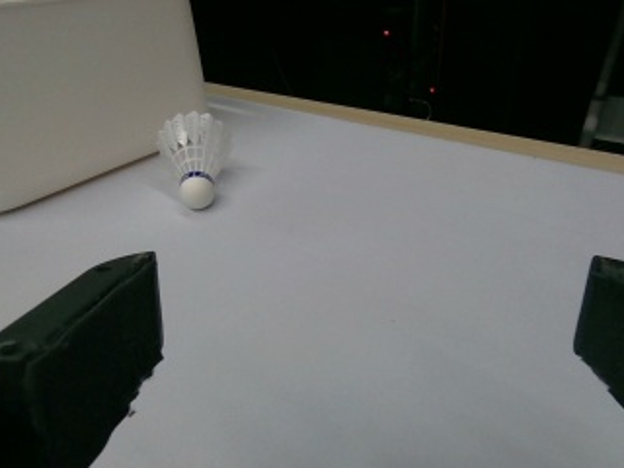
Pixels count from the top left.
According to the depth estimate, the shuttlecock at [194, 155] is 34.4 cm from the camera.
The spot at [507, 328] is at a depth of 20.8 cm.
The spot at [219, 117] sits 53.0 cm from the camera.
